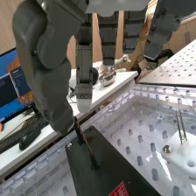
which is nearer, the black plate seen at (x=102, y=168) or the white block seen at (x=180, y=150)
The white block is closer.

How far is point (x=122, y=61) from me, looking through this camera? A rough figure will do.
Roughly 268 centimeters from the viewpoint.

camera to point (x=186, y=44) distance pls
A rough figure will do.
Its depth is about 220 centimeters.

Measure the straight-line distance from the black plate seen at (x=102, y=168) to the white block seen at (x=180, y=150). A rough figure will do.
About 9 centimeters.

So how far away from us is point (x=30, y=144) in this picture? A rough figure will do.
55 centimeters or so.

